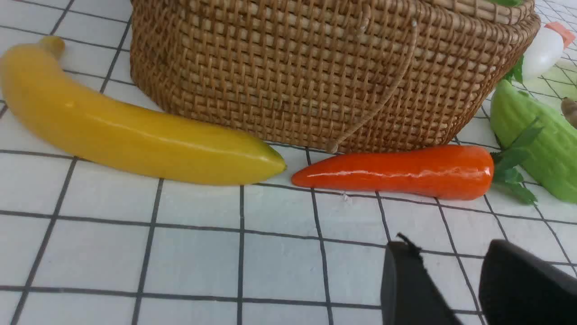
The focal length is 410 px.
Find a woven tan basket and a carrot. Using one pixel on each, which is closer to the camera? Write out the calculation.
Woven tan basket: at (345, 76), depth ~ 24.9 cm
Carrot: at (449, 172), depth ~ 28.2 cm
Comparison: 24.9 < 28.2
Closer: woven tan basket
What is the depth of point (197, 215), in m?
0.237
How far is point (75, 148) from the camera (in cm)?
23.5
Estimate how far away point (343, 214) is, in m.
0.270
